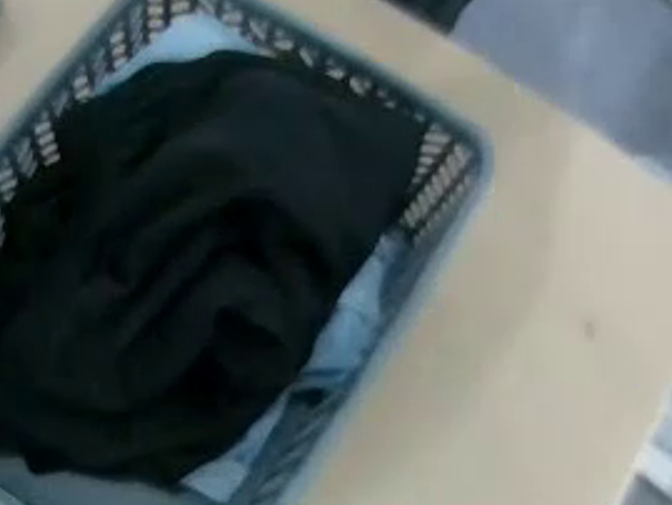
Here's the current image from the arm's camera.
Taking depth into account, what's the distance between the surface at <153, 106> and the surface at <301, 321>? They're about 5.2 in apart.
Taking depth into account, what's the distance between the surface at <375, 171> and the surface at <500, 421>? They're about 8.1 in apart.
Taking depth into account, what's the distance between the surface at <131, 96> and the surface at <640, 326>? They're about 14.8 in apart.
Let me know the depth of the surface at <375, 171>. Estimated at 17.6 in.
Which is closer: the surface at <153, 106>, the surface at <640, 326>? The closer one is the surface at <153, 106>.
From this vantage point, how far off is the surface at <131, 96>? It's about 17.5 in away.
